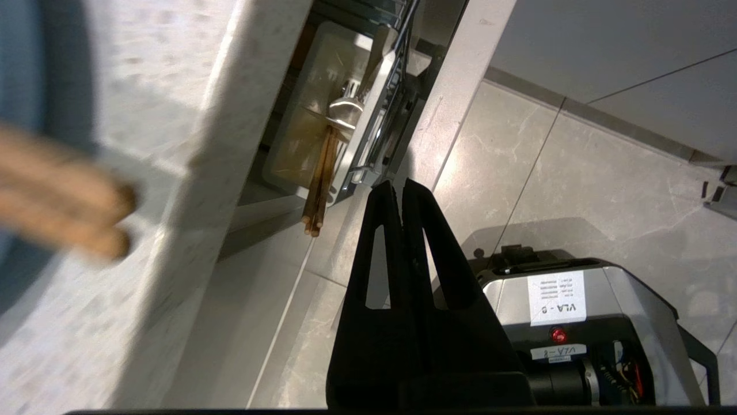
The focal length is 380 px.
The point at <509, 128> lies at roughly 90.1 centimetres from the camera.
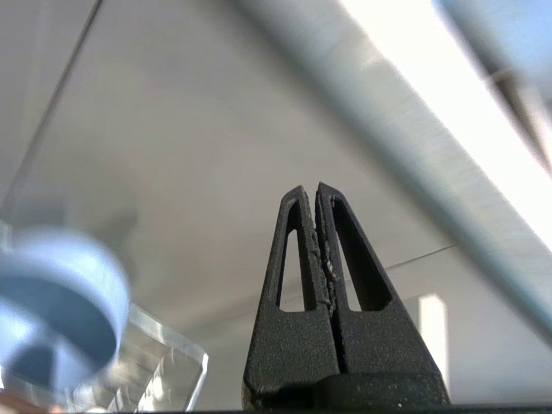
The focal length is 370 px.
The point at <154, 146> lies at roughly 30.2 centimetres from the camera.
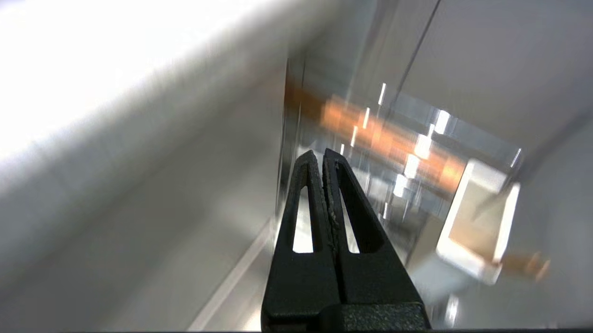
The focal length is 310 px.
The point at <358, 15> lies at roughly 51.1 centimetres from the camera.
